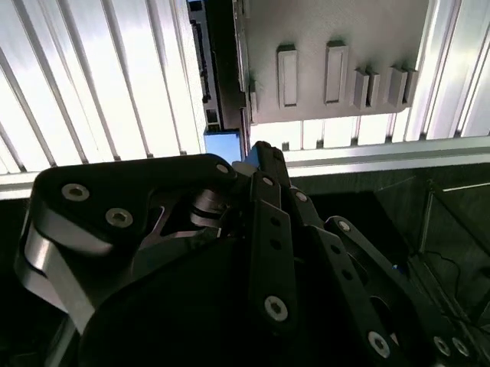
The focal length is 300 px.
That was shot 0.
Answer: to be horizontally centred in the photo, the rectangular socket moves left.
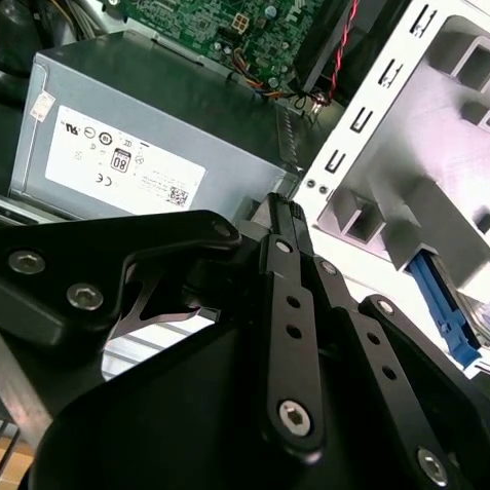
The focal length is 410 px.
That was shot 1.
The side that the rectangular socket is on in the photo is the right.
